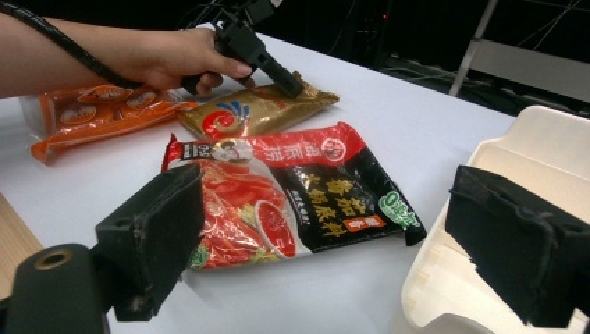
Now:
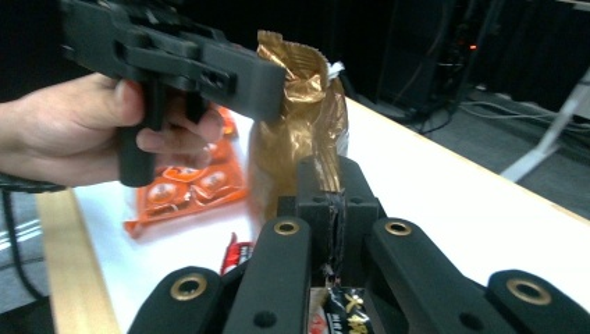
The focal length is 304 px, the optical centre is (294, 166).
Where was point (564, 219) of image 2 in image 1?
[479, 108]
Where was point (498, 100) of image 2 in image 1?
[410, 66]
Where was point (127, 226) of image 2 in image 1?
[34, 149]
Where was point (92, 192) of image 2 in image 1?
out of view
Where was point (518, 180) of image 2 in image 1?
hidden
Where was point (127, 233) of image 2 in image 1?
[36, 161]
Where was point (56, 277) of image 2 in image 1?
out of view
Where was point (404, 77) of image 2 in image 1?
[326, 43]
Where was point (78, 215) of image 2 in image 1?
out of view
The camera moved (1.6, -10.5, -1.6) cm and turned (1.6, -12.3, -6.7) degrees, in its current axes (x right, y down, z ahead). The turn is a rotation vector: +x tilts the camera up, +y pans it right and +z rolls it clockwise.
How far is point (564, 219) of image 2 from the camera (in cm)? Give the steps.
In image 1: (479, 108)
Lens distortion: small
Corrected for the turn = (479, 108) rotated by (-1.6, 12.3, 6.7) degrees = (589, 137)
Shift in y = 137 - 219 = -82 px
Pixels from centre = 137 - 166 = -29 px
Depth = (focal length * move down - pixels from centre * move ahead) / shift = (304 * (-10.5) - (-29) * (-1.6)) / (-82) = (-3192 - 46.4) / (-82) = -3238.4 / (-82) = 39.5 cm
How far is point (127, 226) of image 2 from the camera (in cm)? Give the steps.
In image 1: (34, 149)
Lens distortion: small
Corrected for the turn = (34, 149) rotated by (-1.6, 12.3, 6.7) degrees = (134, 137)
Shift in y = 137 - 226 = -89 px
Pixels from centre = 137 - 166 = -29 px
Depth = (focal length * move down - pixels from centre * move ahead) / shift = (304 * (-10.5) - (-29) * (-1.6)) / (-89) = (-3192 - 46.4) / (-89) = -3238.4 / (-89) = 36.4 cm
